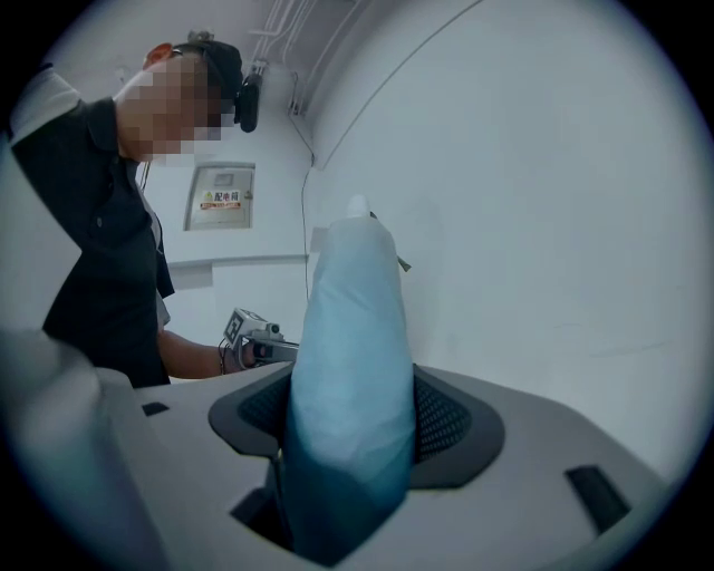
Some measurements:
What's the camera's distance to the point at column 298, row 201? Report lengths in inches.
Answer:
45.0
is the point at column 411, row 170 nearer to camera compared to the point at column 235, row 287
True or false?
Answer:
true
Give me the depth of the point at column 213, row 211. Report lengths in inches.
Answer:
34.2
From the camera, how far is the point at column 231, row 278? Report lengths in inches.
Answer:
36.2
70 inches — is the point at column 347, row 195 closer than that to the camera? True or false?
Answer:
true
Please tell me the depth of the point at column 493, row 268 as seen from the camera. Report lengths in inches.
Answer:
13.6
